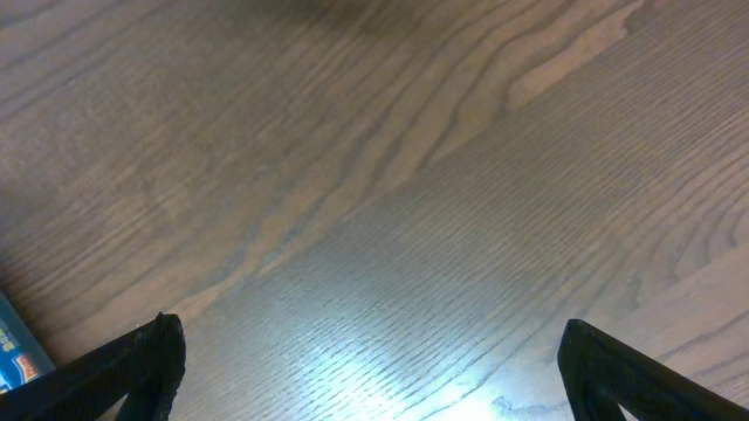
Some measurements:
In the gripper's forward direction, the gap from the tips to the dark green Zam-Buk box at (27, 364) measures 12.3 cm.
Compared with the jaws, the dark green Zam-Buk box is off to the left.
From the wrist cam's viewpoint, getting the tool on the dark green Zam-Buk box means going down.
